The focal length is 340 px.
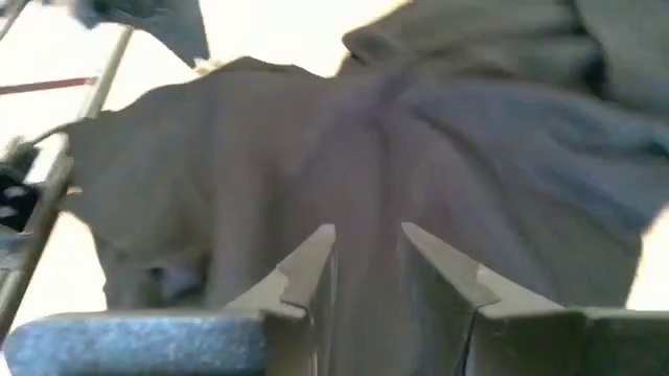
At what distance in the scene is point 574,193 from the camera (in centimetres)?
24.2

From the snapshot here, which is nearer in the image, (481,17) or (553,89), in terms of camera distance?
(553,89)

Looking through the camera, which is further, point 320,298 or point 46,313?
point 46,313

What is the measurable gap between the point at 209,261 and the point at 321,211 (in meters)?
0.09

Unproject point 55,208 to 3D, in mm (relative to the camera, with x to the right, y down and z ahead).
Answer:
(-240, 17, 291)

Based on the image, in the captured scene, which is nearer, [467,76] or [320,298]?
[320,298]

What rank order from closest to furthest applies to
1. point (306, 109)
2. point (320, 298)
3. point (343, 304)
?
1. point (320, 298)
2. point (343, 304)
3. point (306, 109)

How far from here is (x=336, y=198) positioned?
0.26 metres

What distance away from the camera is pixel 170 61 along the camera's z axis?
393mm

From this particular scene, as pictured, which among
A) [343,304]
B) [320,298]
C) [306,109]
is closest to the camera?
[320,298]

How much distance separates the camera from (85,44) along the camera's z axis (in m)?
0.43

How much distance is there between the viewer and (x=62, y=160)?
0.32m

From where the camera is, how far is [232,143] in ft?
0.98

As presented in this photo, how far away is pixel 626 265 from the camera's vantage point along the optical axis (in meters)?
0.21

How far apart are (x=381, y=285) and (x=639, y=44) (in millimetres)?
294

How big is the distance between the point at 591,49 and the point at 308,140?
25.3 cm

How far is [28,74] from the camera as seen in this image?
0.40 metres

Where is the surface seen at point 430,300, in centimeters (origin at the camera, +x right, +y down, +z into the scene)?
(2.2, 2.6, 8.1)

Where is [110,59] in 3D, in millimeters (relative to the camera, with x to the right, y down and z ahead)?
(-270, -156, 405)

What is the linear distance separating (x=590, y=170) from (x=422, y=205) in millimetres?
121

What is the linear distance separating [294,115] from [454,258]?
255 millimetres

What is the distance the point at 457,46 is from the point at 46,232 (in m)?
0.39

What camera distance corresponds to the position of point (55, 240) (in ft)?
0.91
